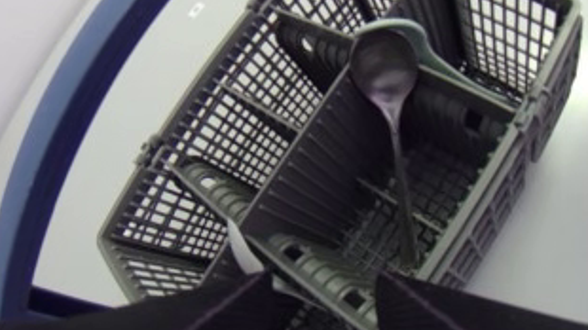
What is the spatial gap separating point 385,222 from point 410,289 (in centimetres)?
16.8

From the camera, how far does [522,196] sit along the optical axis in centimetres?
23.5

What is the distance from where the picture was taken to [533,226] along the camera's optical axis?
226 millimetres

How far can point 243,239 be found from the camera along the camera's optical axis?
0.18m

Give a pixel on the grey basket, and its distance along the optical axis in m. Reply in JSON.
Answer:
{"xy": [183, 184], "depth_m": 0.227}

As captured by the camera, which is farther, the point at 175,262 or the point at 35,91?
the point at 35,91

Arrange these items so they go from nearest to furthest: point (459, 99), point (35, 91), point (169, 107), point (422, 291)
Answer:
point (422, 291) < point (459, 99) < point (169, 107) < point (35, 91)

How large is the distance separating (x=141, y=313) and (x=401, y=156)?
148 millimetres

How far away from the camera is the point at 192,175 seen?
224 millimetres

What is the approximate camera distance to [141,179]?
216 millimetres

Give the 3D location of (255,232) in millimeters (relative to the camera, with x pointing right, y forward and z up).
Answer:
(-17, 187, -29)

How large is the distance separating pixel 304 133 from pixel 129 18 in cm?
9.9

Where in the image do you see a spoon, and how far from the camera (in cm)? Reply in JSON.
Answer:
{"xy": [389, 73], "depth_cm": 17.3}

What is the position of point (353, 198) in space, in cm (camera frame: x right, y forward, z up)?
(3.3, 23.3, -1.8)

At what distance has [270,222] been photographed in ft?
0.62

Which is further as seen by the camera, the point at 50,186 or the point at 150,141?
the point at 150,141

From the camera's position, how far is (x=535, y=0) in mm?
158

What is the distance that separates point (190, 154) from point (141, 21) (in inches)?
5.91

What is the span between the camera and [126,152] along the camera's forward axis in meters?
0.41
